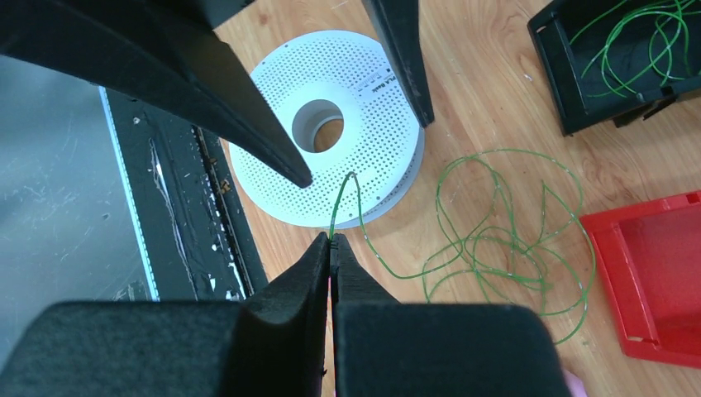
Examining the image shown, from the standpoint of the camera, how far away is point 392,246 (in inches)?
15.08

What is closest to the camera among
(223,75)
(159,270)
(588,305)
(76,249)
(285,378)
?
(285,378)

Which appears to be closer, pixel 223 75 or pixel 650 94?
pixel 223 75

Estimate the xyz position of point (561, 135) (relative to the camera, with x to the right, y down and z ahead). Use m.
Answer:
(0.212, -0.060, 0.349)

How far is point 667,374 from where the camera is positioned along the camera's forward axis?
305 mm

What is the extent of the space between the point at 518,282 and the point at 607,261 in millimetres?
76

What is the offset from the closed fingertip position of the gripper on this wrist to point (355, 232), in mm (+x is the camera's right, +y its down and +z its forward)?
(15, 21, 247)

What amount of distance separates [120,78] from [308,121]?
11.77 inches

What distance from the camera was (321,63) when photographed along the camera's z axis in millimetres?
358

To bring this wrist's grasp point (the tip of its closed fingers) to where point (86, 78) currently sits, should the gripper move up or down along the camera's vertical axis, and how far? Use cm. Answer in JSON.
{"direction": "up", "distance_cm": 5.0}

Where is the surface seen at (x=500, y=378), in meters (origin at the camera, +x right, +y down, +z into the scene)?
(0.013, 0.015, 0.030)

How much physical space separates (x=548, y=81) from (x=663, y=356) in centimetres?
24.2

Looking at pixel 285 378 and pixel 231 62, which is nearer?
pixel 285 378

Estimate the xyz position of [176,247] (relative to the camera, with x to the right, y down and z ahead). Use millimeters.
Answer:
(-219, 66, 454)

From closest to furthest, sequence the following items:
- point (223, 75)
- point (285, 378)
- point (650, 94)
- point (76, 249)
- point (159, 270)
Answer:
point (285, 378), point (223, 75), point (650, 94), point (159, 270), point (76, 249)

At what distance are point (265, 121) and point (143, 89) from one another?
0.04 m

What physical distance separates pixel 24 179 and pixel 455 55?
656 mm

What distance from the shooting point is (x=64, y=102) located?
0.55 metres

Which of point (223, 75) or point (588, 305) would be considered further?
point (588, 305)

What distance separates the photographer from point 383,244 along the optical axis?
0.39m

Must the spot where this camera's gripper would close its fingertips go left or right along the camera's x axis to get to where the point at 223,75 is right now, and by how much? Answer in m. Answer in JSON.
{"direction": "left", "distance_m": 0.037}

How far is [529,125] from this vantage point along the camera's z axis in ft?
1.18

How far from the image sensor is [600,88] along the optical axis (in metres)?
0.34

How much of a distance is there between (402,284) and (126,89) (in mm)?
326

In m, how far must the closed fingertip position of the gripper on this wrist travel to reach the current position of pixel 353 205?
0.18

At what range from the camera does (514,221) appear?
1.157 ft

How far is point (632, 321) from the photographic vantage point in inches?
11.26
